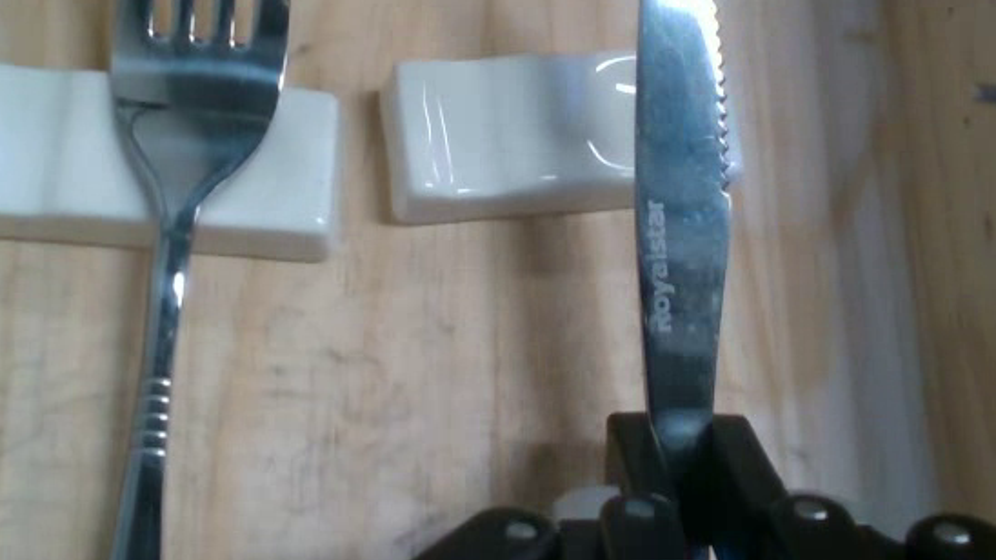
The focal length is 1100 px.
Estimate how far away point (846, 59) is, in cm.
26.5
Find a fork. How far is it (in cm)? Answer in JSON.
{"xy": [180, 226], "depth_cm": 21.4}
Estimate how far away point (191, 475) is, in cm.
21.7
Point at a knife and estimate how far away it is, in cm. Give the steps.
Pixel: (680, 226)
Endpoints: (637, 169), (729, 169)
Size in pixels = 729 − 637 = 92 px
Real size ≈ 1.5 cm
Depth = focal length × real size ÷ size in pixels = 1100 × 1.5 ÷ 92 = 17.9 cm
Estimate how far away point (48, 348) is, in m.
0.219
